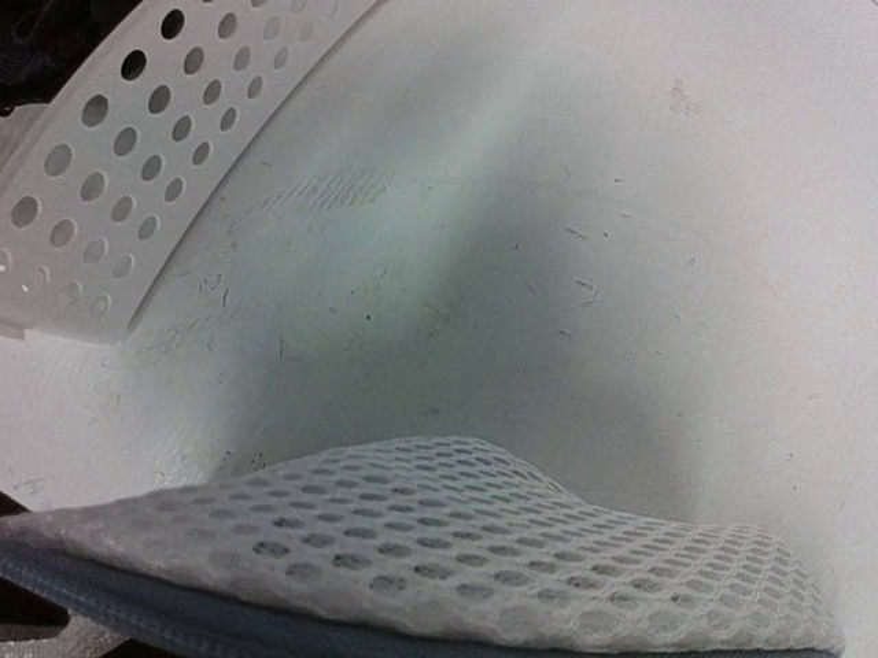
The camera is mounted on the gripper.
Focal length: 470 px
required lateral move for the white basket @ [114, 170]	left
TCP correction for the dark garment @ [84, 23]	left: 104 millimeters, up: 129 millimeters
Cam-frame end effector up/down to face the white basket @ [114, 170]	up
